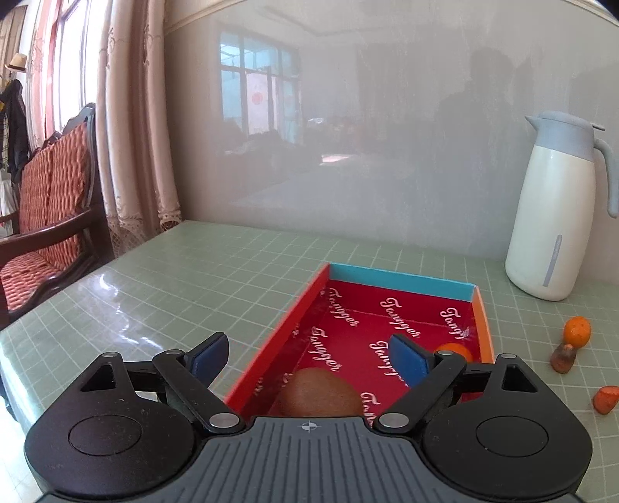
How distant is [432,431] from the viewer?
54mm

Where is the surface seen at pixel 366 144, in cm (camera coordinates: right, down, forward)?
(10.2, -21.7, 47.2)

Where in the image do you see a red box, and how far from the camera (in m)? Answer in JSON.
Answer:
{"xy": [387, 321], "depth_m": 0.312}

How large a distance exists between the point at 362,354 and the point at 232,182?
1.639 ft

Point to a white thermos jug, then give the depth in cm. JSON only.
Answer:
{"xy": [553, 209], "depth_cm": 27.5}

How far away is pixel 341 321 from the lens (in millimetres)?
317

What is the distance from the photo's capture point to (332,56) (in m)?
0.423

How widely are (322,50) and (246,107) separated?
0.655 ft

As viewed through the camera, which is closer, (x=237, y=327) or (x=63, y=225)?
(x=237, y=327)

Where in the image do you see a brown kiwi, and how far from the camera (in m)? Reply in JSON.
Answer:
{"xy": [318, 395], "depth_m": 0.181}

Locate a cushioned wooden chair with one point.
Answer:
(46, 216)

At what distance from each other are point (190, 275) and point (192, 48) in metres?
0.561

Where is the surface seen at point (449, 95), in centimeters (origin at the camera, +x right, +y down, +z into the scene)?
(23.1, -28.2, 37.4)

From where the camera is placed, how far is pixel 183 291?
37.7 cm

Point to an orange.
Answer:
[462, 350]

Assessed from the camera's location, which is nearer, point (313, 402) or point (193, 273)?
point (313, 402)

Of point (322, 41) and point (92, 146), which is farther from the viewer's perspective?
point (92, 146)

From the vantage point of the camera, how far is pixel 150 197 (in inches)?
25.45

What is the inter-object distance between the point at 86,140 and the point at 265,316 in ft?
2.631

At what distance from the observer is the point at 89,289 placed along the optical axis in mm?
376

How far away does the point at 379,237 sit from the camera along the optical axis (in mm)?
534

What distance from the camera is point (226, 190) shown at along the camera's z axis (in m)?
0.636
